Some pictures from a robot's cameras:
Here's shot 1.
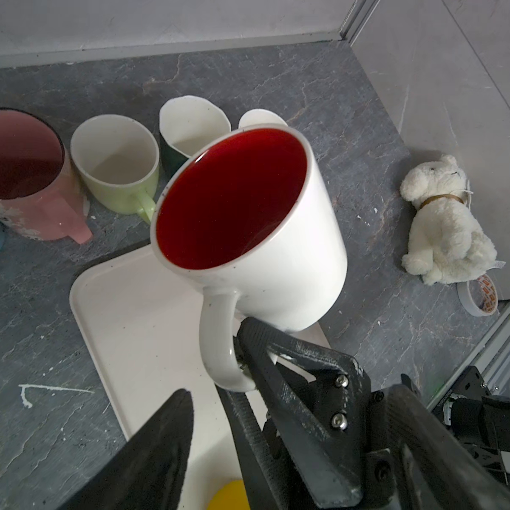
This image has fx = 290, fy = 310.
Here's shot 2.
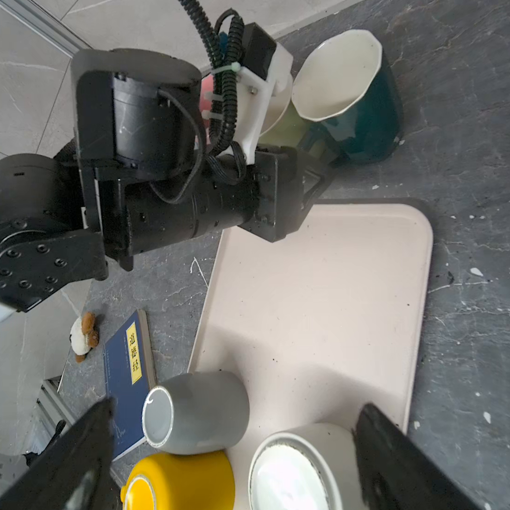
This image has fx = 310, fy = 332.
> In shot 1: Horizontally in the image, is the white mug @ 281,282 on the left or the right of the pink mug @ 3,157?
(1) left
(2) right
(2)
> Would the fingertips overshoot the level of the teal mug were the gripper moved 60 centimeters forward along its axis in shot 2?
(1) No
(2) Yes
(2)
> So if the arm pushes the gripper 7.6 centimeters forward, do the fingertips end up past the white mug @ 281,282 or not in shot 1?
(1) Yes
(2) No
(1)
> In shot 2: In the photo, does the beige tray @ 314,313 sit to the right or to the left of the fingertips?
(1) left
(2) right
(2)
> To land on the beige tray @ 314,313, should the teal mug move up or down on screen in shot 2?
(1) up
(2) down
(2)
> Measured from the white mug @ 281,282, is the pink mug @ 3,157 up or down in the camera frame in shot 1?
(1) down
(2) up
(2)
